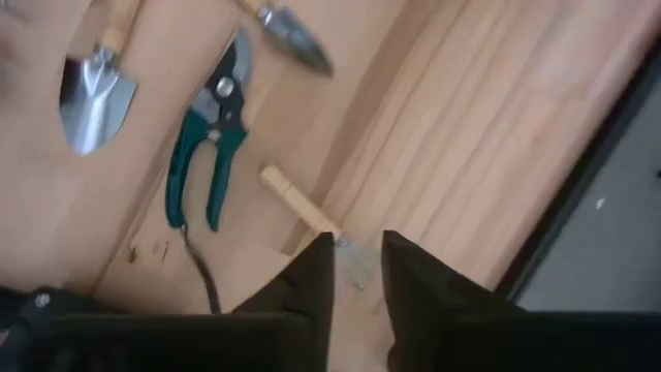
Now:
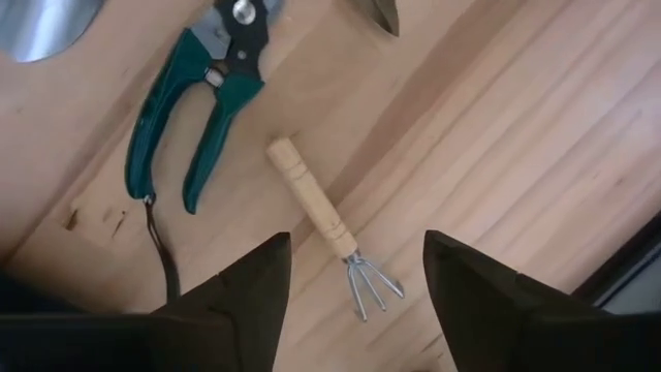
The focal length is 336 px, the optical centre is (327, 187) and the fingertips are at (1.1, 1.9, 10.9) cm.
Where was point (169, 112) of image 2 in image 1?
[188, 165]
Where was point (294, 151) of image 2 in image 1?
[280, 173]
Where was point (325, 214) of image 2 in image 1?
[312, 214]
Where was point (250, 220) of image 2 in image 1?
[257, 230]
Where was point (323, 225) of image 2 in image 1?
[312, 223]
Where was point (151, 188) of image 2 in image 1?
[184, 220]
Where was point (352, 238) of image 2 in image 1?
[335, 226]
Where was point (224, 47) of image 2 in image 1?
[216, 112]
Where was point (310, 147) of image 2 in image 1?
[291, 167]
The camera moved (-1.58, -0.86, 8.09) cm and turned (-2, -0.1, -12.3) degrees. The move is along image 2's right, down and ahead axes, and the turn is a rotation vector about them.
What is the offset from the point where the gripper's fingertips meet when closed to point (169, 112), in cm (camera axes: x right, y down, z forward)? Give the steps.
Same point in image 1: (188, 165)
Lens distortion: small
With the camera's turn undone = (188, 165) rotated by (2, 0.1, 12.3) degrees = (197, 124)
Parallax in x = 197 − 169 = 28 px
Pixels from centre = 197 − 327 = -130 px
Depth = (focal length × move right − pixels from centre × move ahead) / parallax = (336 × (-1.58) − (-130) × 8.09) / 28 = (-530.88 − (-1051.7)) / 28 = 520.82 / 28 = 18.6 cm
Right of the camera = (x − centre x) × depth / focal length = (169 − 327) × 18.6 / 336 = -8.7 cm
Down from the camera = (y − centre y) × depth / focal length = (112 − 187) × 18.6 / 336 = -4.2 cm
Offset = (right, down, depth) − fingertips = (-8.7, -4.2, 18.6) − (1.1, 1.9, 10.9) = (-9.8, -6.1, 7.7) cm
Between the fingers? no
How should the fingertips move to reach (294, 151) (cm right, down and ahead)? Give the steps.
Same point in image 1: (280, 173)
Lens distortion: small
With the camera's turn undone = (280, 173) rotated by (2, 0.1, 12.3) degrees = (286, 152)
Parallax in x = 286 − 294 = -8 px, too small to triangulate
Depth by eye ≈ 21.4 cm
Right of the camera = (x − centre x) × depth / focal length = (294 − 327) × 21.4 / 336 = -2.1 cm
Down from the camera = (y − centre y) × depth / focal length = (151 − 187) × 21.4 / 336 = -2.3 cm
Offset = (right, down, depth) − fingertips = (-2.1, -2.3, 21.4) − (1.1, 1.9, 10.9) = (-3.2, -4.2, 10.5) cm
Between the fingers? no
